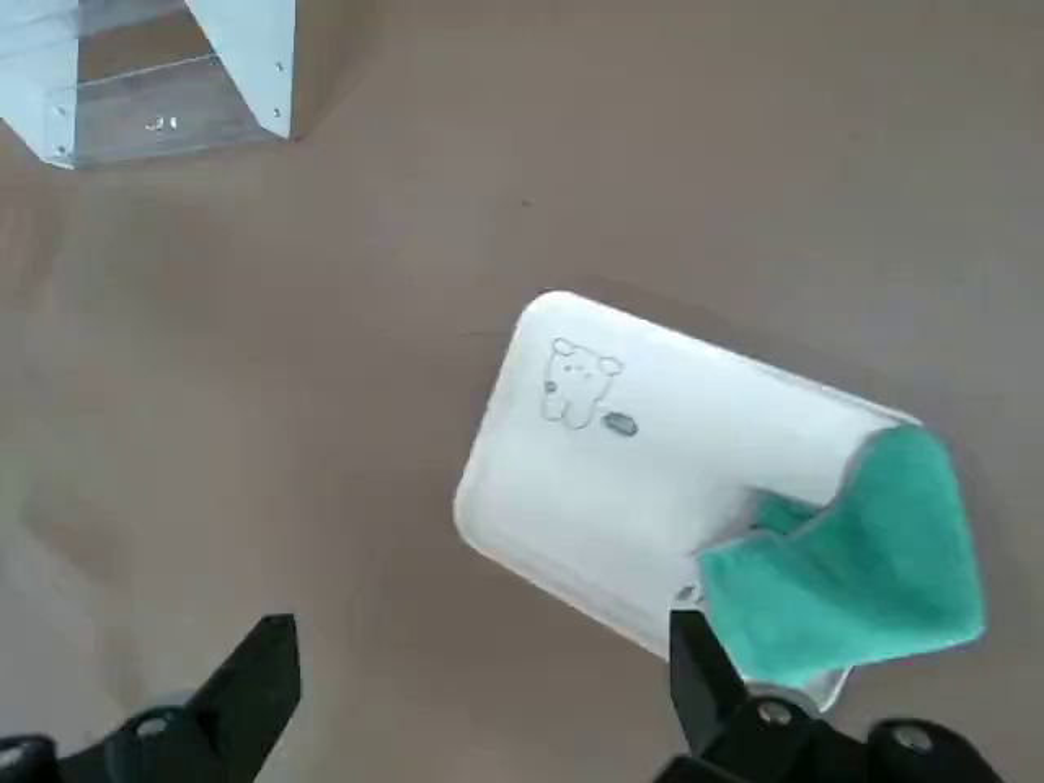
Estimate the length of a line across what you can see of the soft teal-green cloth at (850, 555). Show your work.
True span: about 16.3 cm
Edge pixels: (704, 594), (966, 526)
Span in pixels = sqrt((966 - 704)^2 + (594 - 526)^2) = 271 px
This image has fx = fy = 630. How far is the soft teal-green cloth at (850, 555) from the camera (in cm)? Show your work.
Depth = focal length * true span / span in pixels = 630 * 16.3 / 271 = 37.9 cm
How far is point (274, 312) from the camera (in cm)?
62.1
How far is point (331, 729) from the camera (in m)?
0.593
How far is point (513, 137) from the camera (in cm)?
51.6
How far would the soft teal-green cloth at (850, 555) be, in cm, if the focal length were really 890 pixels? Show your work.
Depth = focal length * true span / span in pixels = 890 * 16.3 / 271 = 53.5 cm
